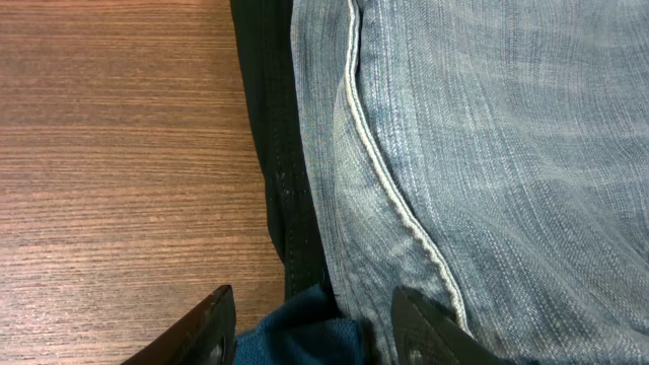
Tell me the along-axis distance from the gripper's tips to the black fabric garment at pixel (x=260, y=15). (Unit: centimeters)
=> 11.6cm
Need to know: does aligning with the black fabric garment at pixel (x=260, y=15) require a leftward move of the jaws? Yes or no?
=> yes
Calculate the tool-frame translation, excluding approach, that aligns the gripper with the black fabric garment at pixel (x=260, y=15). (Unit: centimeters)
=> left 3.2cm and up 7.9cm
